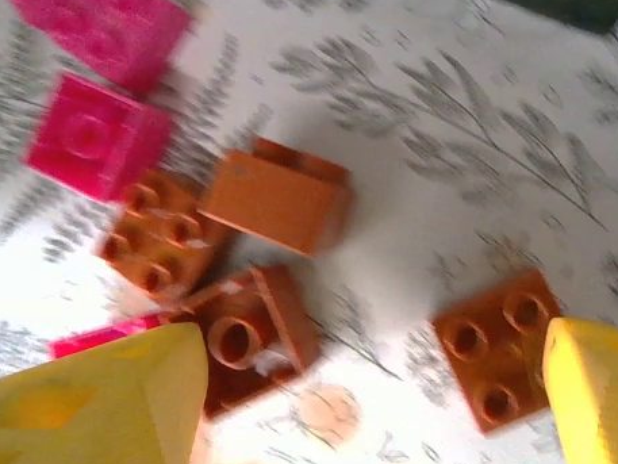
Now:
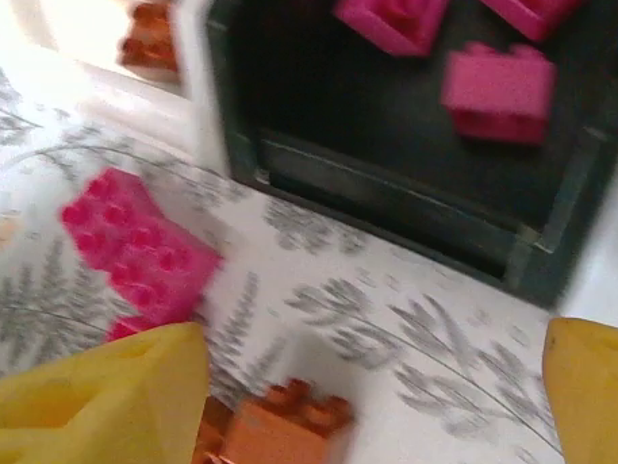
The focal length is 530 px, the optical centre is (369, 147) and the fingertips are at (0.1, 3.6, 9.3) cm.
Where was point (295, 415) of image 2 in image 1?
[290, 166]
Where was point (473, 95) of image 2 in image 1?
out of view
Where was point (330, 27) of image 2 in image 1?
out of view
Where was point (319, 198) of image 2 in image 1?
out of view
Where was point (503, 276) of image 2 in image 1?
out of view
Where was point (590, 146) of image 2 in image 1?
out of view
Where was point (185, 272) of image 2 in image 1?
[148, 21]
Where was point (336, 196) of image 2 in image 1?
out of view
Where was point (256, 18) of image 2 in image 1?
out of view
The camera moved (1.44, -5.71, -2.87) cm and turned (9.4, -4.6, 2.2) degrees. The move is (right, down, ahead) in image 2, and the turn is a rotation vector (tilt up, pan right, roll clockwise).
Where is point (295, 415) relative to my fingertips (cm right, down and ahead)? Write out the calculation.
Match in image 1: (290, 166)
Lens distortion: small
Without the rotation = (290, 166) rotated by (-9.4, 4.6, -2.2) degrees = (334, 256)
Disparity in y = 256 - 415 = -159 px
Pixels from centre = 256 - 147 = 109 px
Depth = (focal length · move down - pixels from centre · move ahead) / disparity = (530 · (-5.71) - 109 · (-2.87)) / (-159) = (-3026.3 - (-312.83)) / (-159) = -2713.47 / (-159) = 17.1 cm
Right of the camera = (x - centre x) · depth / focal length = (295 - 369) · 17.1 / 530 = -2.4 cm
Down from the camera = (y - centre y) · depth / focal length = (415 - 147) · 17.1 / 530 = 8.6 cm
Offset = (right, down, depth) - fingertips = (-2.4, 8.6, 17.1) - (0.1, 3.6, 9.3) = (-2.5, 5.0, 7.8) cm
Is that point where the fingertips would close? no
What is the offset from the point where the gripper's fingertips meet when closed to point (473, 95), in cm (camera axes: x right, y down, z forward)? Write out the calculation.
Match in image 1: out of view, so can't triangulate
Depth by eye ≈ 17.2 cm
Right of the camera = (x - centre x) · depth / focal length = (473 - 369) · 17.2 / 530 = 3.4 cm
Down from the camera = (y - centre y) · depth / focal length = (95 - 147) · 17.2 / 530 = -1.7 cm
Offset = (right, down, depth) - fingertips = (3.4, -1.7, 17.2) - (0.1, 3.6, 9.3) = (3.3, -5.3, 7.9) cm
Is that point where the fingertips would close? no
